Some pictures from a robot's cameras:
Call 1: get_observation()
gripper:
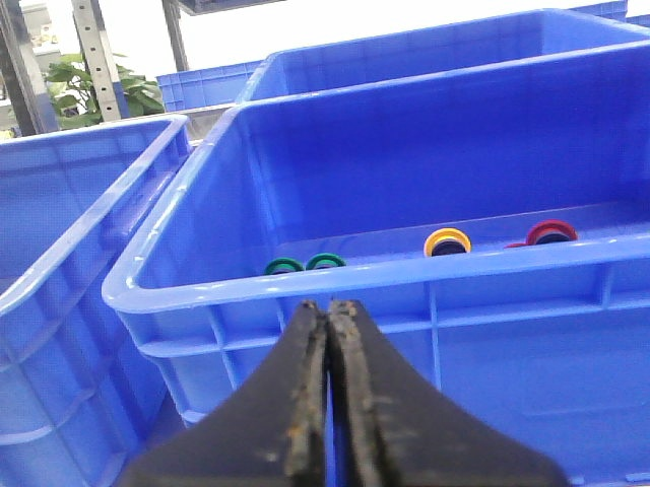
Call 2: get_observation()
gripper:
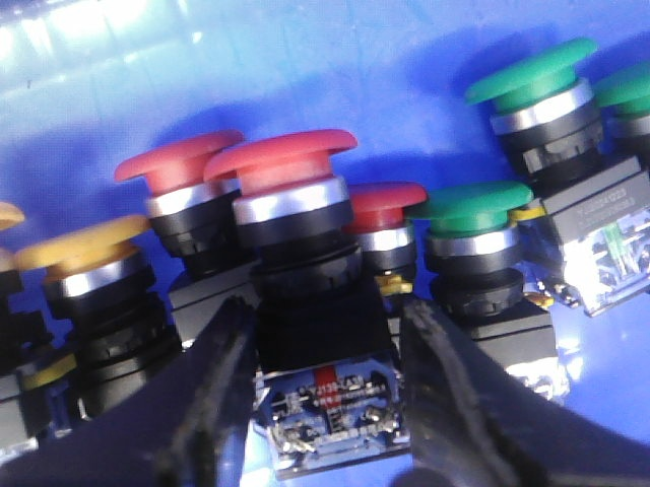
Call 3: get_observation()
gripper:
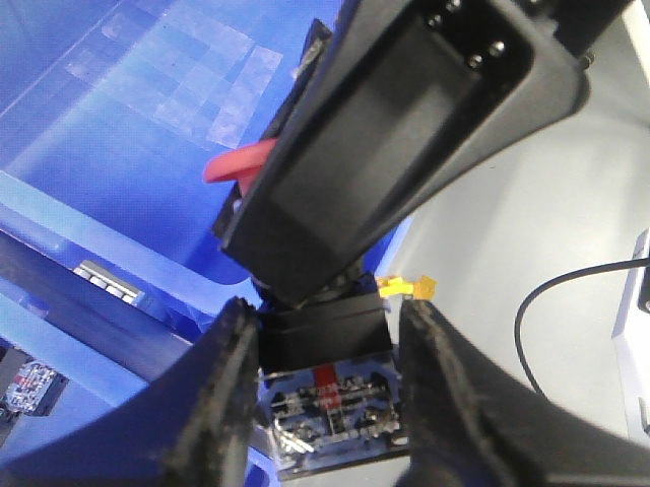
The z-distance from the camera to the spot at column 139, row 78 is fifty-two centimetres.
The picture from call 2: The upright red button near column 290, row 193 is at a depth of eleven centimetres.
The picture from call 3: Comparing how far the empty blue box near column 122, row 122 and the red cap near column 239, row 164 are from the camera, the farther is the empty blue box.
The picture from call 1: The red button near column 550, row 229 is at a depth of forty-one centimetres.
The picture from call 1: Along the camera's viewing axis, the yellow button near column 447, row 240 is forty-two centimetres out.
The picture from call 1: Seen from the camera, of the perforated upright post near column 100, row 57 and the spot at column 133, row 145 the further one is the perforated upright post near column 100, row 57.
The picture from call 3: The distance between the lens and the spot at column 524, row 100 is ten centimetres.
